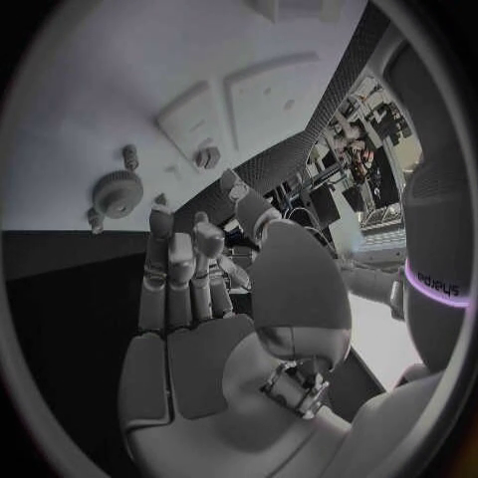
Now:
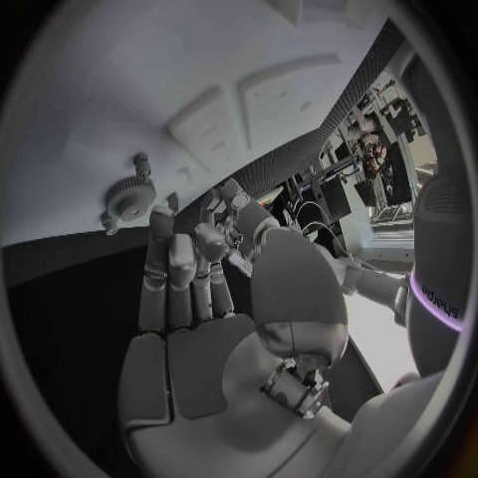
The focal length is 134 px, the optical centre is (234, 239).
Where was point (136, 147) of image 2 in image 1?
[126, 138]
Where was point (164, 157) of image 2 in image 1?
[153, 153]
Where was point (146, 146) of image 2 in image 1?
[136, 138]
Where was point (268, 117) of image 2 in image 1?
[254, 115]
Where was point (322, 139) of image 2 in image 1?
[308, 144]
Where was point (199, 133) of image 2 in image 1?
[187, 128]
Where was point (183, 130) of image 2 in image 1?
[172, 124]
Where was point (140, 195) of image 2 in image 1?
[128, 190]
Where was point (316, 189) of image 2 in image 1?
[304, 198]
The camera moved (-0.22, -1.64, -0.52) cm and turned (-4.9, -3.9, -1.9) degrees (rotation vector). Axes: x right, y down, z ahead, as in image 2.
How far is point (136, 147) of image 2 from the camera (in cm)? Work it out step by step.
In image 1: (126, 138)
Lens distortion: too large to triangulate
Depth ≈ 8.2 cm
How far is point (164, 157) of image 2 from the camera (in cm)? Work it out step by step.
In image 1: (153, 153)
Lens distortion: too large to triangulate
Depth ≈ 11.4 cm
